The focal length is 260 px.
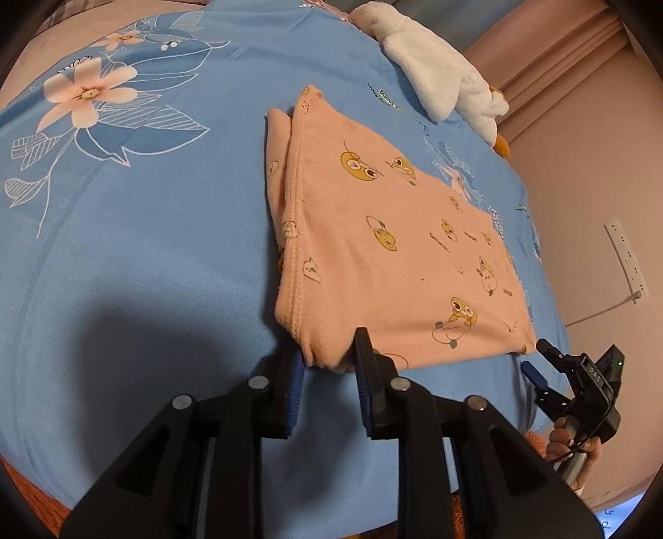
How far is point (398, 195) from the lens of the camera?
0.702 feet

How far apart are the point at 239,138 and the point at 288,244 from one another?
10.6cm

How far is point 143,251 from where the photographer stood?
3.68 inches

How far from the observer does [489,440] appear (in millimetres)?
48

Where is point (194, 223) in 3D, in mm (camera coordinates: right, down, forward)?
(-71, -25, 115)

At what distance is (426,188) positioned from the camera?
26.5 centimetres

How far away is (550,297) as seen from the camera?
1.834 feet

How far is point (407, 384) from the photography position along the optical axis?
0.08 m

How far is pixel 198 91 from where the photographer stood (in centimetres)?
15.8

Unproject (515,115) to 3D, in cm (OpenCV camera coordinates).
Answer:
(118.1, -101.0, 109.1)

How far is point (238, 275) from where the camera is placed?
0.387 feet

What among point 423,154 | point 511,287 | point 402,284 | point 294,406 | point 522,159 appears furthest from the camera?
point 522,159

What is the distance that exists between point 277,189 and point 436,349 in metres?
0.15

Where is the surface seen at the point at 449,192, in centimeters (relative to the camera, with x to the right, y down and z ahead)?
(16.1, -10.9, 31.2)

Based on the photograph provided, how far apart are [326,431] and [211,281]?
9.0 cm

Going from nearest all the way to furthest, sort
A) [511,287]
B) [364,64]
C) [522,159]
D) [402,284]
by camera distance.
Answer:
1. [402,284]
2. [511,287]
3. [364,64]
4. [522,159]

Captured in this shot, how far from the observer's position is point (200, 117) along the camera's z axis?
148 mm

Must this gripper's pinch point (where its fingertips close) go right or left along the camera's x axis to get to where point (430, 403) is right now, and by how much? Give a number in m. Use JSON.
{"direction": "right", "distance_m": 0.030}

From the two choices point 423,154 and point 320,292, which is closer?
point 320,292

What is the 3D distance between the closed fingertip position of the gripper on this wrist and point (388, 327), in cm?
3.4

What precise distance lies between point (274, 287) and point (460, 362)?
16.2 cm

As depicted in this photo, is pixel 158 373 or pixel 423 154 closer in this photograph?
pixel 158 373

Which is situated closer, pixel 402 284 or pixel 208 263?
pixel 208 263

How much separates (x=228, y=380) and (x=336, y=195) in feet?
0.42

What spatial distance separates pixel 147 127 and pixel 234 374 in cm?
16.6

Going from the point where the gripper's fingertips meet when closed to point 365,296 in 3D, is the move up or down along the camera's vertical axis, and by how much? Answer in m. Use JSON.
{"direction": "up", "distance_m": 0.021}

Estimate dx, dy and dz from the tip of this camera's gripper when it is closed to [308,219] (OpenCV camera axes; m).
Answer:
(-0.013, -0.062, 0.004)
